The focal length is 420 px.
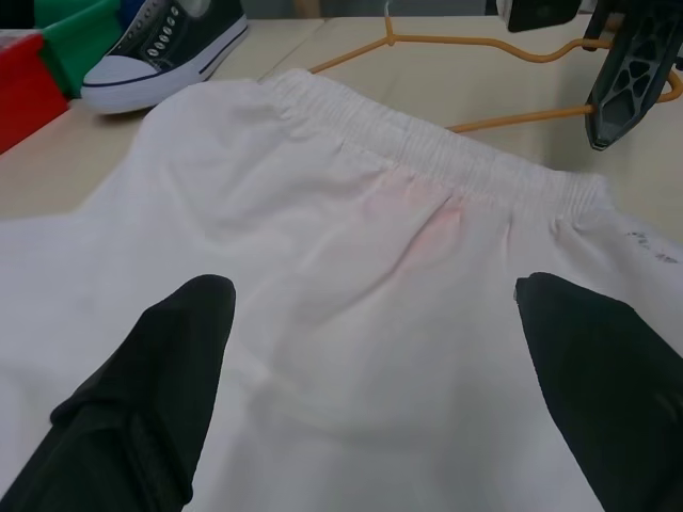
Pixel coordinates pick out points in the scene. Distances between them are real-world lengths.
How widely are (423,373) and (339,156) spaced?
15.2cm

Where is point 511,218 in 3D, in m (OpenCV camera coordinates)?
(0.092, -0.021, 0.227)

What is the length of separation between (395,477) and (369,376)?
1.62 inches

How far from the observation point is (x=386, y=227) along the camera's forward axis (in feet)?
0.77

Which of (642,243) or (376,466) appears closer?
(376,466)

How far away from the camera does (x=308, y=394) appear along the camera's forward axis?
174mm

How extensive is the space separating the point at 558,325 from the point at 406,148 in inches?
7.80

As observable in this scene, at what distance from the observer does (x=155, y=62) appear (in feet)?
1.47

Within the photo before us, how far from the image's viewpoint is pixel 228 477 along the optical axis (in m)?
0.15

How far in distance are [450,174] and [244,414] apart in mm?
173

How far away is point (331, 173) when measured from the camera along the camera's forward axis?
262 millimetres

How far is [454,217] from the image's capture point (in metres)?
0.23

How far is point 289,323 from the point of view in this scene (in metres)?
0.20

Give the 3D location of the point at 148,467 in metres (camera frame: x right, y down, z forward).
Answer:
(-0.028, 0.031, 0.061)

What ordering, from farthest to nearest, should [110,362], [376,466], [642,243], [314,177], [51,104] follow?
[51,104] > [314,177] > [642,243] > [376,466] > [110,362]

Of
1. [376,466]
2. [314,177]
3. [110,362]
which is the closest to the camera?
[110,362]

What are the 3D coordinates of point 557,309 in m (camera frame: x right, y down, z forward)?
(0.043, 0.010, 0.084)

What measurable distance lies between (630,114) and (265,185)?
19.8 cm

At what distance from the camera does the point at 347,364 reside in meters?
0.18

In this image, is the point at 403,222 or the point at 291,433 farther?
the point at 403,222

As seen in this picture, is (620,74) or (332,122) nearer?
(620,74)

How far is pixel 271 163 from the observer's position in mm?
272
